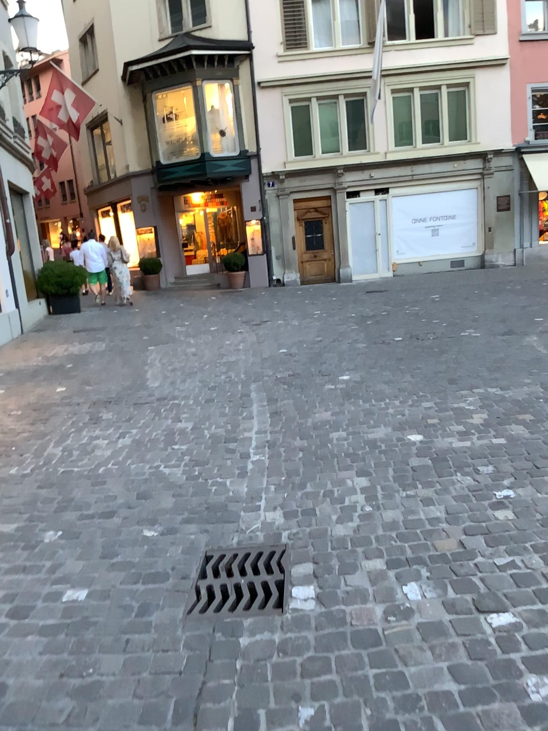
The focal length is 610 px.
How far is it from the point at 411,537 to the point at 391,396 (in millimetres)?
2157

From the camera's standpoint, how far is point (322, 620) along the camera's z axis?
213 cm

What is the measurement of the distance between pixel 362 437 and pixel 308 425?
1.58 ft

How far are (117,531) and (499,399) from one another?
2.75 metres

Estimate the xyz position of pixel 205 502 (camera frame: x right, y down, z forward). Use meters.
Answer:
(-0.35, 0.76, 3.21)

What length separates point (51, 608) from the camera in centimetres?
231

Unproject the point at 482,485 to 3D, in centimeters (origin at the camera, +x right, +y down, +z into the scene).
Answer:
(104, 63, 302)

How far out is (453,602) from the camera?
2125mm

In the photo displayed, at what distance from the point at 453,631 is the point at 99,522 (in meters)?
1.78

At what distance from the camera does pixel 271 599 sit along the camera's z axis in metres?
2.31

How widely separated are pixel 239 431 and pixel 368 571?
2.03 meters

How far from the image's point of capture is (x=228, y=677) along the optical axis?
74.4 inches

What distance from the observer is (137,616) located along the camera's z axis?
7.35ft

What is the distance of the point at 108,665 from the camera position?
6.49 feet

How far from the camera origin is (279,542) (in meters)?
2.75

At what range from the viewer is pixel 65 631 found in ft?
7.12

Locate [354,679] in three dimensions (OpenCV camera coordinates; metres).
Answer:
(0.24, 0.96, 1.82)
